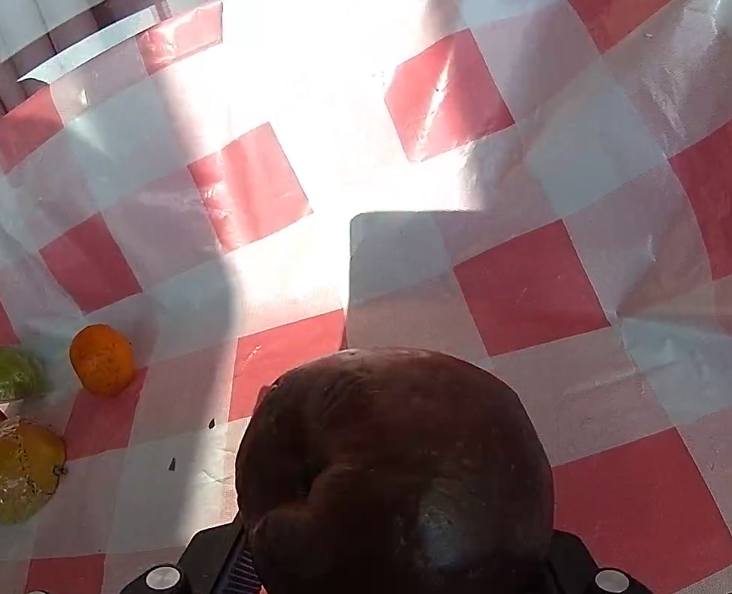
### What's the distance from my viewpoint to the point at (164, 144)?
approx. 221 mm

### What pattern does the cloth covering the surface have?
It has a checked pattern of red, pinkish and white squares.

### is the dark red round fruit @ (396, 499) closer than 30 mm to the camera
no

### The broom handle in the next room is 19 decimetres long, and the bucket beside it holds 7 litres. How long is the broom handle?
19 decimetres

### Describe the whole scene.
A gripper is at the bottom of the view with a large, dark, shiny round object in front of it, above a red and white checked cloth. On the left are a small orange fruit, a green item and a yellowish one partly cut off by the edge. Bright light falls across the cloth, with shadows around it.

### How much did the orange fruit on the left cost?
I can't tell its price from the photo.

